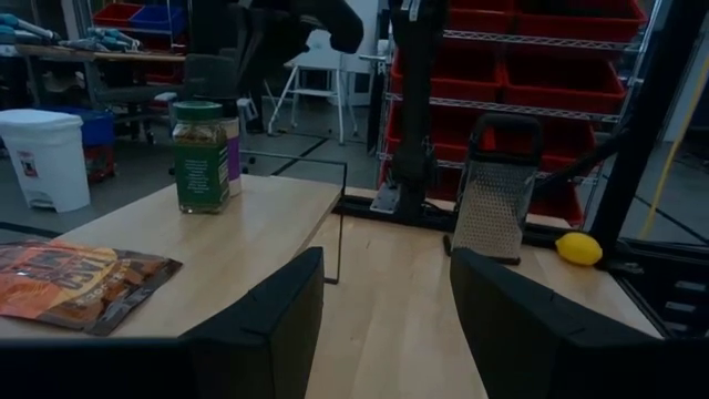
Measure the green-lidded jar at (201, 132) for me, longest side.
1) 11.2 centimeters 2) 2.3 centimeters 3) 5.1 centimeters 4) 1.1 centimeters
1
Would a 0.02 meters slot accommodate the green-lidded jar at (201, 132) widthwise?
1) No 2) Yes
1
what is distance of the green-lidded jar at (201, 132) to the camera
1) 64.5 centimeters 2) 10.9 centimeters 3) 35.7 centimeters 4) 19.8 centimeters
3
